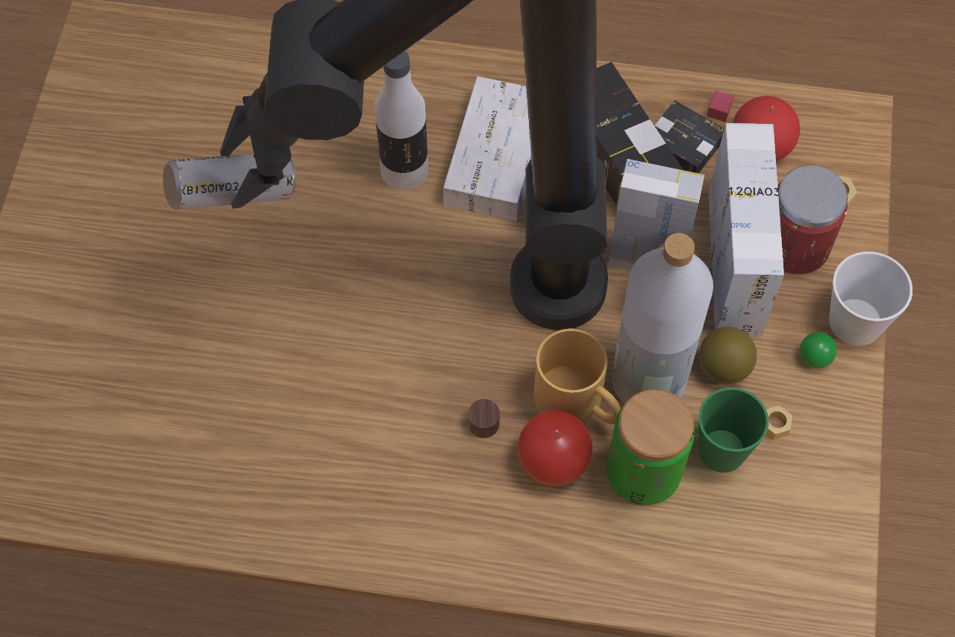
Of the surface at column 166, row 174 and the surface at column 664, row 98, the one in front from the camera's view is the surface at column 166, row 174.
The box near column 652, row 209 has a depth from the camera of 176 cm.
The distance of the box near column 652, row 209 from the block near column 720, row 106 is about 28 cm.
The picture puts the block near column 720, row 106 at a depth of 198 cm.
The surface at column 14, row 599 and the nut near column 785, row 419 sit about 149 cm from each other.
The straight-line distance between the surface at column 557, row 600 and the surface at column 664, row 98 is 68 cm.
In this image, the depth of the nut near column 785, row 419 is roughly 179 cm.
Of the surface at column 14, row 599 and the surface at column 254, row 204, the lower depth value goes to the surface at column 254, row 204.
